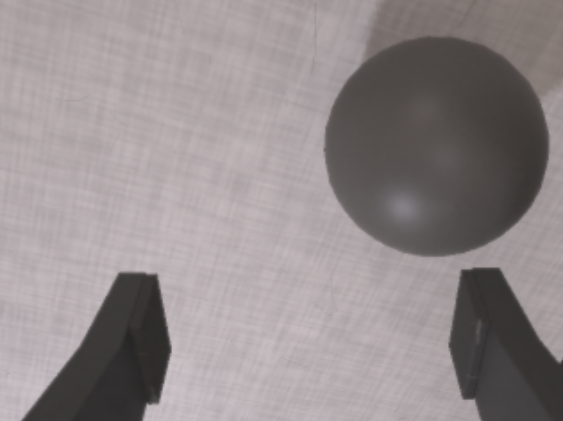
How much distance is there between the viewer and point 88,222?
204mm

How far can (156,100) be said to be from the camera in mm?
180

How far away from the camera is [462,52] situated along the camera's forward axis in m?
0.14

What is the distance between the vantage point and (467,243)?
143 mm

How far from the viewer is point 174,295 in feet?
0.72

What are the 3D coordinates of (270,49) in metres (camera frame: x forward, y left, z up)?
(0.172, 0.003, 0.046)

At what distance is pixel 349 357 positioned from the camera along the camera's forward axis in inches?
9.41

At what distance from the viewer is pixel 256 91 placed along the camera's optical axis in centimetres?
17.9

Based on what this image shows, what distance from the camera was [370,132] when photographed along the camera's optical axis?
0.448ft

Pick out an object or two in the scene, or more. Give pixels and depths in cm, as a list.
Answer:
- ball (436, 147): 13.0 cm
